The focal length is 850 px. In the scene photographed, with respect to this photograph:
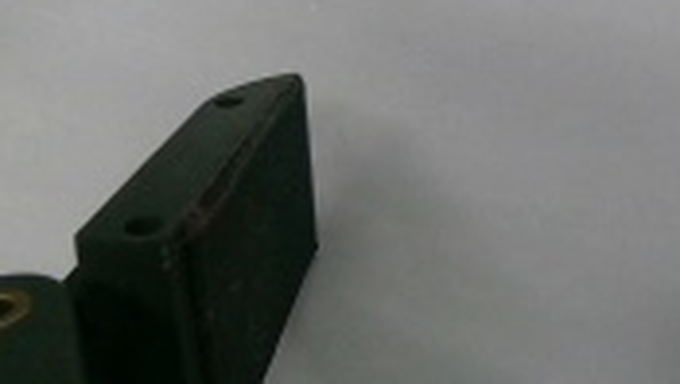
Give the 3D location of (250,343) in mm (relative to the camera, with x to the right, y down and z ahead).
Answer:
(-7, 13, 80)

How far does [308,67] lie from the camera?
12.1 cm

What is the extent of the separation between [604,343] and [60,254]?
0.225ft

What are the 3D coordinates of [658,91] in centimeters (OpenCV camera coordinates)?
(4.3, -1.4, 10.9)

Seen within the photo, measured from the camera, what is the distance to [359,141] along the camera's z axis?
0.376 ft

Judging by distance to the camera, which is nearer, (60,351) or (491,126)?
(60,351)

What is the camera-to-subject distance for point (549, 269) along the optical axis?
103 millimetres

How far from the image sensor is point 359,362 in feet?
0.340

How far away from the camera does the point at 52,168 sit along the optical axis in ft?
0.398

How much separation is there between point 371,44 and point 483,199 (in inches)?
1.13

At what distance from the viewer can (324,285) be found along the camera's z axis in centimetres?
10.8

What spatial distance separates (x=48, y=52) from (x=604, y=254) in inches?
3.26

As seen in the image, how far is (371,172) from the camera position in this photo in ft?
0.369

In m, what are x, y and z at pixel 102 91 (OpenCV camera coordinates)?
(-0.032, -0.014, 0.125)

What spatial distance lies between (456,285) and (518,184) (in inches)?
0.61

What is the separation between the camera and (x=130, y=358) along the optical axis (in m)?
0.070

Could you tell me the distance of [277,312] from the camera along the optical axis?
88 mm

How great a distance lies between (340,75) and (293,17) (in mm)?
12

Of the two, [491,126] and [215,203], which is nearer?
[215,203]
